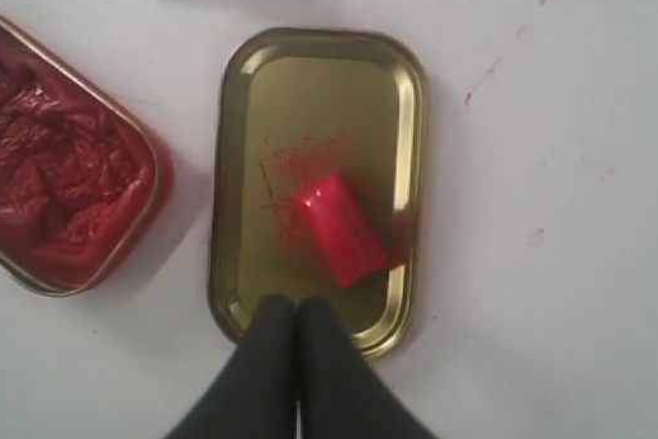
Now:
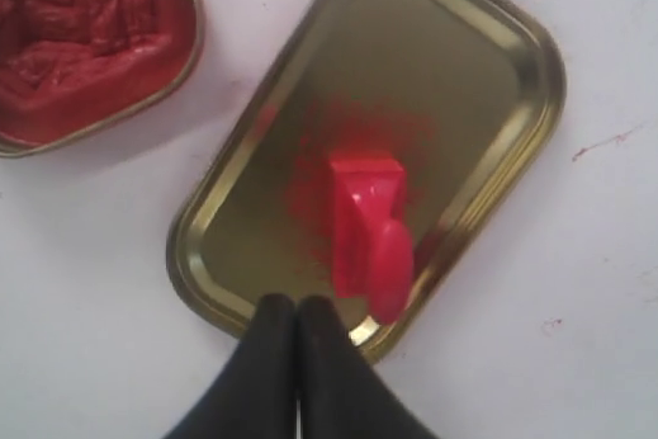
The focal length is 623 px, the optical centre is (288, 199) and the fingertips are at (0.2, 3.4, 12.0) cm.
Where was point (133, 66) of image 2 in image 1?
[132, 198]
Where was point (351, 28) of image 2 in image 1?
[257, 101]
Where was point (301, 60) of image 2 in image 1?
[236, 140]
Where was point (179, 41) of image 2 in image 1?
[150, 168]
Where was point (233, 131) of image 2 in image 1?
[214, 210]
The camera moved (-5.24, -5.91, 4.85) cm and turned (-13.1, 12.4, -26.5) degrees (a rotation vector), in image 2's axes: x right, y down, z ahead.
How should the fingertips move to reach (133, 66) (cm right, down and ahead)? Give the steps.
In image 1: (132, 198)
Lens distortion: small
With the camera's turn undone = (132, 198) rotated by (13.1, -12.4, 26.5) degrees = (27, -61)
Disparity in y = -61 - 66 = -127 px
Pixels from centre = -61 - 199 = -260 px
Depth = (focal length * move down - pixels from centre * move ahead) / disparity = (623 * (-5.91) - (-260) * 4.85) / (-127) = (-3681.93 - (-1261)) / (-127) = -2420.93 / (-127) = 19.1 cm
Right of the camera = (x - centre x) * depth / focal length = (133 - 288) * 19.1 / 623 = -4.8 cm
Down from the camera = (y - centre y) * depth / focal length = (66 - 199) * 19.1 / 623 = -4.1 cm
Offset = (right, down, depth) - fingertips = (-4.8, -4.1, 19.1) - (0.2, 3.4, 12.0) = (-5.0, -7.5, 7.1) cm
Between the fingers? no
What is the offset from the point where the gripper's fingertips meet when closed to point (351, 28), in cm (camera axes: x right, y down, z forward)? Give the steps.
In image 1: (257, 101)
Lens distortion: small
With the camera's turn undone = (257, 101) rotated by (13.1, -12.4, 26.5) degrees = (203, -90)
Disparity in x = 203 - 351 = -148 px
Pixels from centre = 203 - 288 = -85 px
Depth = (focal length * move right - pixels from centre * move ahead) / disparity = (623 * (-5.24) - (-85) * 4.85) / (-148) = (-3264.52 - (-412.25)) / (-148) = -2852.27 / (-148) = 19.3 cm
Right of the camera = (x - centre x) * depth / focal length = (351 - 288) * 19.3 / 623 = 2.0 cm
Down from the camera = (y - centre y) * depth / focal length = (28 - 199) * 19.3 / 623 = -5.3 cm
Offset = (right, down, depth) - fingertips = (2.0, -5.3, 19.3) - (0.2, 3.4, 12.0) = (1.8, -8.7, 7.3) cm
Between the fingers? no
